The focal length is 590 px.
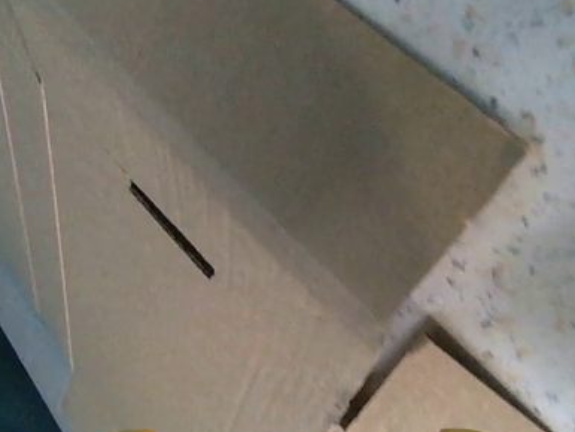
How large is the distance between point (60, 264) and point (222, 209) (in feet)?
0.620

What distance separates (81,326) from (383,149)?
0.914 ft

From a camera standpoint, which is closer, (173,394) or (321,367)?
(321,367)

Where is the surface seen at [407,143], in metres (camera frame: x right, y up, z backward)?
(0.021, 0.013, -0.104)

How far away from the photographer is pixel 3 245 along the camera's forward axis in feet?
1.348

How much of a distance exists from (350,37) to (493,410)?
0.076 meters

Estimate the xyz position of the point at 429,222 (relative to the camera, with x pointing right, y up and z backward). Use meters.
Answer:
(0.026, -0.001, -0.107)

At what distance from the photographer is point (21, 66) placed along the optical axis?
0.234m

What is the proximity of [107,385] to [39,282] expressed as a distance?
8.4 cm

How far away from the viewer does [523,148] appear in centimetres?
8.7

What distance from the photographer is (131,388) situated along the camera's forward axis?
0.308m

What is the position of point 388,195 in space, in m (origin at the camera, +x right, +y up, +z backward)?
(0.019, 0.004, -0.112)

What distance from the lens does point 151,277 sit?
222 millimetres

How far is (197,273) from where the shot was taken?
0.189 m

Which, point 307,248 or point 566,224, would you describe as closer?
point 566,224

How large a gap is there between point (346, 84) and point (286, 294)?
6.4 centimetres

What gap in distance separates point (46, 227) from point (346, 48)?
246 millimetres

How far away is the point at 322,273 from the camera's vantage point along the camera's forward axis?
138mm

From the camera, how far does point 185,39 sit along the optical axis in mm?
142

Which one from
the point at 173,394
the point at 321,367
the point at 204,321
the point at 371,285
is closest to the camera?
the point at 371,285

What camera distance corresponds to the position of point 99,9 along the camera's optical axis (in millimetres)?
168

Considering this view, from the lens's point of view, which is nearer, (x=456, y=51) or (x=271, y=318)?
(x=456, y=51)

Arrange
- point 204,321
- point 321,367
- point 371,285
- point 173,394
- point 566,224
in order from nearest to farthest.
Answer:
point 566,224, point 371,285, point 321,367, point 204,321, point 173,394
